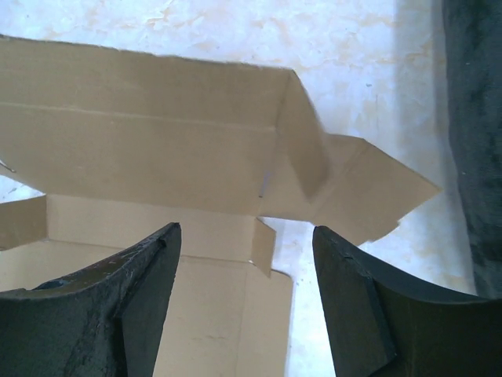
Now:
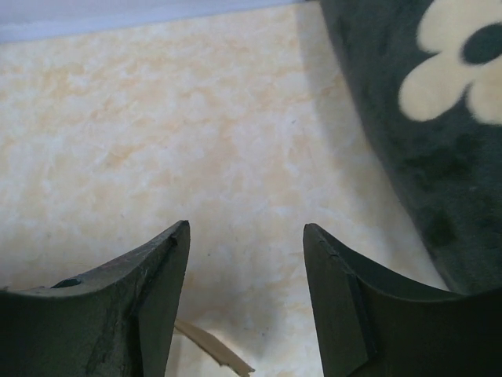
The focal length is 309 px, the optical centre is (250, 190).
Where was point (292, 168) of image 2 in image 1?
[357, 136]
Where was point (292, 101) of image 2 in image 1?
[372, 60]
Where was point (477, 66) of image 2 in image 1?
out of view
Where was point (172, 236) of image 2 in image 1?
on the gripper
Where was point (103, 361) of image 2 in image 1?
on the gripper
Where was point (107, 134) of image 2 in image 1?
[165, 52]
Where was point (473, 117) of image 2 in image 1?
out of view
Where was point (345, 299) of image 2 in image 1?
on the gripper
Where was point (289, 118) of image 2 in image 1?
[365, 80]
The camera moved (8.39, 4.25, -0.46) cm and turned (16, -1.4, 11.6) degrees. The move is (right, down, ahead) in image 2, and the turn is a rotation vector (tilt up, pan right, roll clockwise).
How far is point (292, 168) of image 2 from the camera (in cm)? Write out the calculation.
Match in image 1: (357, 136)
Lens distortion: small
Corrected for the turn = (357, 136) rotated by (-16, 1.4, -11.6) degrees = (359, 201)
Shift in x = 359 - 292 = 67 px
Pixels from centre = 359 - 250 = 109 px
Depth = (focal length * move right - pixels from centre * move ahead) / shift = (309 * 8.39 - 109 * (-0.46)) / 67 = (2592.51 - (-50.14)) / 67 = 2642.65 / 67 = 39.4 cm
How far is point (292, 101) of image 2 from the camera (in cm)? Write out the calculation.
Match in image 1: (372, 60)
Lens distortion: small
Corrected for the turn = (372, 60) rotated by (-16, 1.4, -11.6) degrees = (352, 131)
Shift in x = 352 - 292 = 60 px
Pixels from centre = 352 - 250 = 102 px
Depth = (focal length * move right - pixels from centre * move ahead) / shift = (309 * 8.39 - 102 * (-0.46)) / 60 = (2592.51 - (-46.92)) / 60 = 2639.43 / 60 = 44.0 cm
